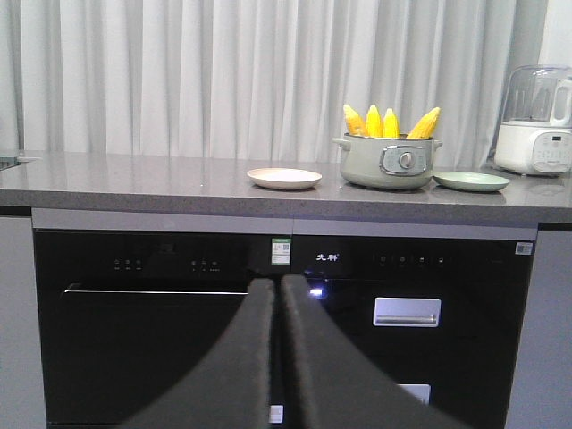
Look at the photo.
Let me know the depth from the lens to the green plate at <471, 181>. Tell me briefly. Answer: I'd say 1147 millimetres.
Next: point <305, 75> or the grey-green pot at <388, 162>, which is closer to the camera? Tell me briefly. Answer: It's the grey-green pot at <388, 162>.
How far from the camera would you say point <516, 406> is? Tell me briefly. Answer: Looks like 1151 millimetres.
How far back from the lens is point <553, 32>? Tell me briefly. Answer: Point <553, 32> sits about 1554 millimetres away.
